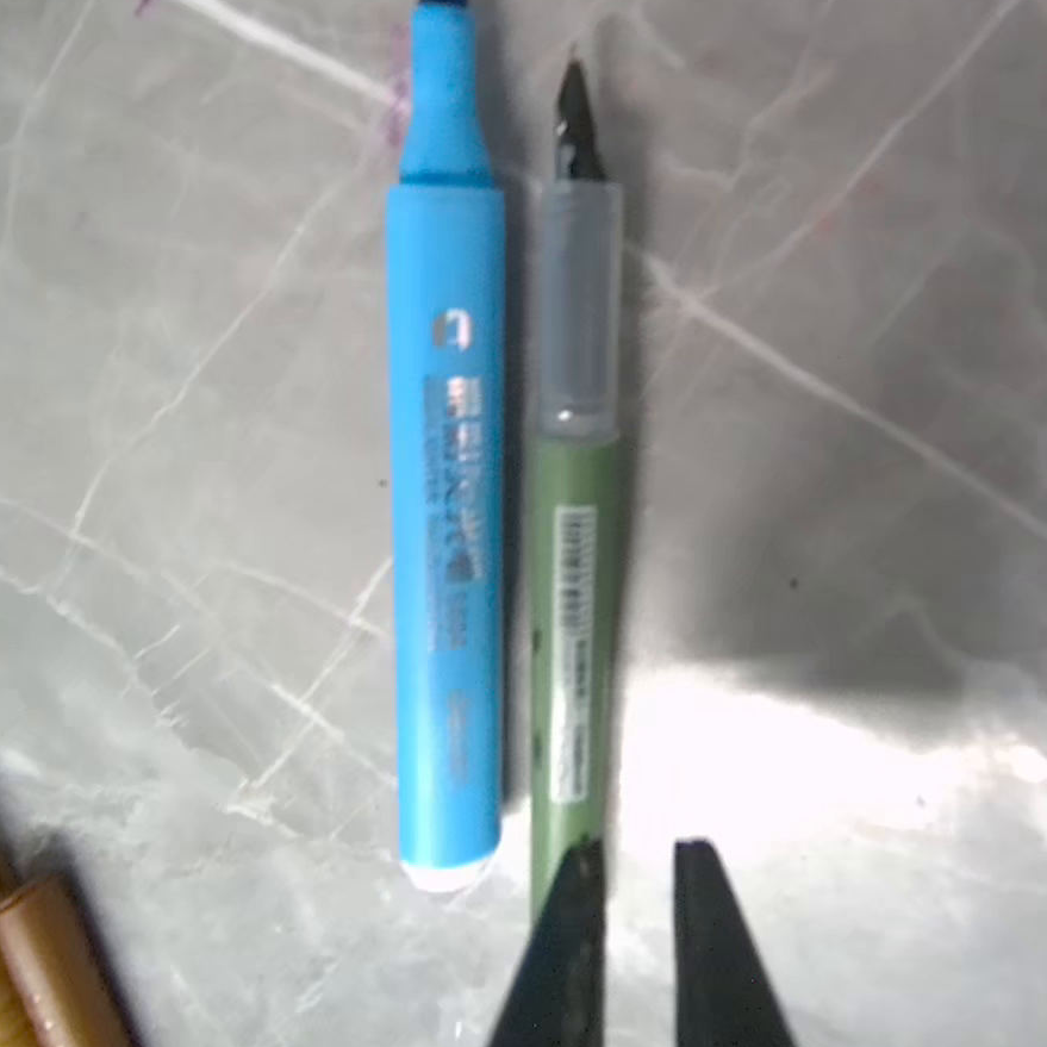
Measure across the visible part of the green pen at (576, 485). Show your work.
Actual span ≈ 1.3 cm
Opposite edges: (529, 485), (622, 485)
Span in pixels = 622 - 529 = 93 px
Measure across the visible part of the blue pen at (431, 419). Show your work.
Actual span ≈ 1.5 cm
Opposite edges: (391, 419), (503, 419)
Span in pixels = 503 - 391 = 112 px
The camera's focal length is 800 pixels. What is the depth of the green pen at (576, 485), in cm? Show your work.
Distance = focal length * actual span / span in pixels = 800 * 1.3 / 93 = 11.2 cm
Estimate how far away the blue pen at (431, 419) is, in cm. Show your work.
Distance = focal length * actual span / span in pixels = 800 * 1.5 / 112 = 10.7 cm
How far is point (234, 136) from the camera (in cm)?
12.0
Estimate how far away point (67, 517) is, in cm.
14.8
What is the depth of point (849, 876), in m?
0.12
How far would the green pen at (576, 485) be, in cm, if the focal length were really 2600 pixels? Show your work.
Distance = focal length * actual span / span in pixels = 2600 * 1.3 / 93 = 36.3 cm
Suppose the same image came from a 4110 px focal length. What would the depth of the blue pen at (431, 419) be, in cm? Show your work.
Distance = focal length * actual span / span in pixels = 4110 * 1.5 / 112 = 55.0 cm
